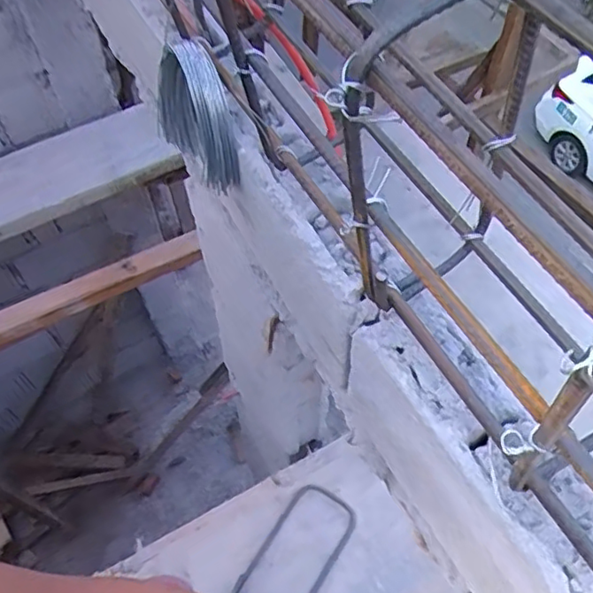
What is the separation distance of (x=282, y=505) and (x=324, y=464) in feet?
0.413

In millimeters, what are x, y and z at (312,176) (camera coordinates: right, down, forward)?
(18, -130, 658)

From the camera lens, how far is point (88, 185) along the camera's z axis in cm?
169.7

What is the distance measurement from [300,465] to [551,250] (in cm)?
117.7

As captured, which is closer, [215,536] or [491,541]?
[491,541]

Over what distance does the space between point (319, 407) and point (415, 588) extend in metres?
0.400

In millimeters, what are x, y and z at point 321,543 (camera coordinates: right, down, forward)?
(53, 517, 1270)

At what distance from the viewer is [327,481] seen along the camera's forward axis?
1.322 meters

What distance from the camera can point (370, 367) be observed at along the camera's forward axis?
0.613 meters

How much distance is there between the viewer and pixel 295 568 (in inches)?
49.19

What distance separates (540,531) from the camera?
0.472 m

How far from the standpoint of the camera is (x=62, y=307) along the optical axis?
158.8 cm

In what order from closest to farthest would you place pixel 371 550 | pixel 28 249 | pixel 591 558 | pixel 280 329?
pixel 591 558 < pixel 280 329 < pixel 371 550 < pixel 28 249

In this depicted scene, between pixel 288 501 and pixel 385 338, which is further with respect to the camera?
pixel 288 501

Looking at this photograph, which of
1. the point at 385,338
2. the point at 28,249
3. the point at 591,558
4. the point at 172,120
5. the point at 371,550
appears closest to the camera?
the point at 591,558

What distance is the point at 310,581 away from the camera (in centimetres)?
123.7

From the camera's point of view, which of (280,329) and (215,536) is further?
(215,536)

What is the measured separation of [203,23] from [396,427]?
1.761 feet

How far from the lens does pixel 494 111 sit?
1.948 meters

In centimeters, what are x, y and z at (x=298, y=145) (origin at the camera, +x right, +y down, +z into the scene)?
(0.3, -17.7, 71.3)

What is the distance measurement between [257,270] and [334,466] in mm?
614

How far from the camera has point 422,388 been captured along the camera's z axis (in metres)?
0.543

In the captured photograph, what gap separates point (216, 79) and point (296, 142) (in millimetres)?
119
